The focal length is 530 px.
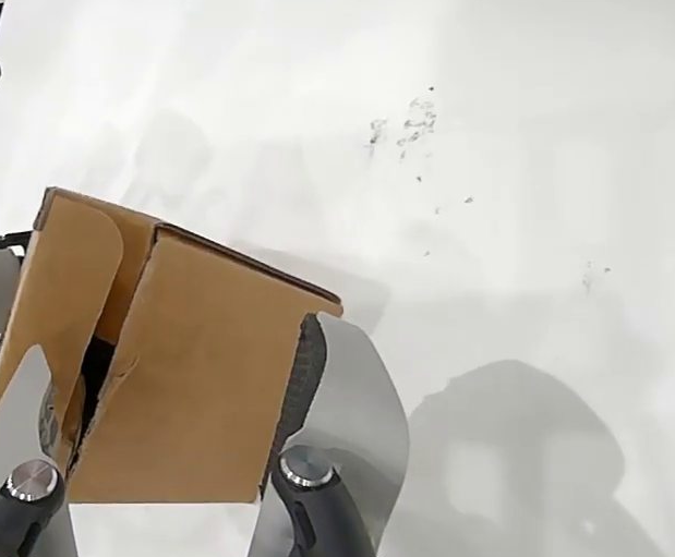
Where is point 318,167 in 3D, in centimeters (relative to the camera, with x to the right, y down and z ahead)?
(-0.9, -4.2, 21.0)

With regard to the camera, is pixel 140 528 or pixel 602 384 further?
pixel 140 528

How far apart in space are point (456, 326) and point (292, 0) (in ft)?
0.55

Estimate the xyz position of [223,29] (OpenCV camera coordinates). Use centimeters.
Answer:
(-5.9, -12.7, 27.3)

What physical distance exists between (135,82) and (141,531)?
0.27m

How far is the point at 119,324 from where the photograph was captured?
128 mm

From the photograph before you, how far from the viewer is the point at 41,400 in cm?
9.3

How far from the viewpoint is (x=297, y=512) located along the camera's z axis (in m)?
0.08

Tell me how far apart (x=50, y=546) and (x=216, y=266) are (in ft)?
0.26

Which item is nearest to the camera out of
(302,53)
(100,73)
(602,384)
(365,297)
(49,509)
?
(49,509)

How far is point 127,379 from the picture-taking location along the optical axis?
128 mm

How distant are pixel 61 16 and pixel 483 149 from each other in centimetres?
43.6

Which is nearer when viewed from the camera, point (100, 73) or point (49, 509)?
point (49, 509)

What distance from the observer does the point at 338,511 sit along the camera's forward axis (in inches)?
3.08

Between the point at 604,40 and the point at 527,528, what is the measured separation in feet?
0.41

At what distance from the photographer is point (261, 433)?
0.529 ft

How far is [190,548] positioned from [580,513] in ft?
0.47

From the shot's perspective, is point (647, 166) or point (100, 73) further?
point (100, 73)

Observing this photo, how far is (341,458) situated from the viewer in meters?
0.09

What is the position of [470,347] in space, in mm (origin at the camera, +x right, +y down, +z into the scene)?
(35, 20, 158)

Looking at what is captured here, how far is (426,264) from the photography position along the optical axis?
0.17 m

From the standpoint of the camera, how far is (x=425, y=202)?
179mm

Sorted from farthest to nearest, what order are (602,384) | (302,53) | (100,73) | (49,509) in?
(100,73) → (302,53) → (602,384) → (49,509)
